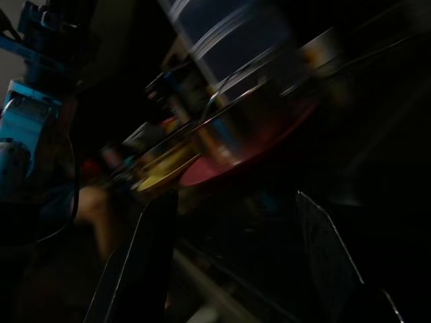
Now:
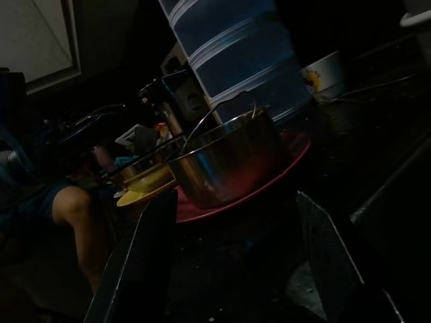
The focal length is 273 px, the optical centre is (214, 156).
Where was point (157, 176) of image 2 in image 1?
[174, 159]
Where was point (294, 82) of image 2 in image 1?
[293, 61]
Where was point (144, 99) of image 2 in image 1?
[152, 94]
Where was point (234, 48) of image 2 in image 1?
[234, 34]
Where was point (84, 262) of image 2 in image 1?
[108, 256]
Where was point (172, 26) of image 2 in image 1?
[174, 20]
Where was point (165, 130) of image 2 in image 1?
[173, 124]
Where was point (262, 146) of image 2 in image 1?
[270, 111]
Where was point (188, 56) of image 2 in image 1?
[192, 46]
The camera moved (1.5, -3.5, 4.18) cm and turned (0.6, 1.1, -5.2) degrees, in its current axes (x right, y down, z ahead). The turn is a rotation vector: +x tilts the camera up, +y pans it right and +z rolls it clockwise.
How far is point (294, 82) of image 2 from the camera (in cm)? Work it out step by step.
Same point in image 1: (293, 61)
Lens distortion: small
Without the rotation = (293, 61) rotated by (-0.6, -1.1, 5.2) degrees = (295, 72)
Parallax in y = 72 - 82 = -10 px
Pixels from centre = 72 - 156 = -84 px
Depth = (focal length * move down - pixels from centre * move ahead) / parallax = (273 * (-3.5) - (-84) * 4.18) / (-10) = (-955.5 - (-351.12)) / (-10) = -604.38 / (-10) = 60.4 cm
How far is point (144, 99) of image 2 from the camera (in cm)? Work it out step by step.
Same point in image 1: (152, 94)
Lens distortion: small
Without the rotation = (152, 94) rotated by (-0.6, -1.1, 5.2) degrees = (152, 91)
Parallax in x = 152 - 144 = 8 px, too small to triangulate
Depth by eye ≈ 87.8 cm
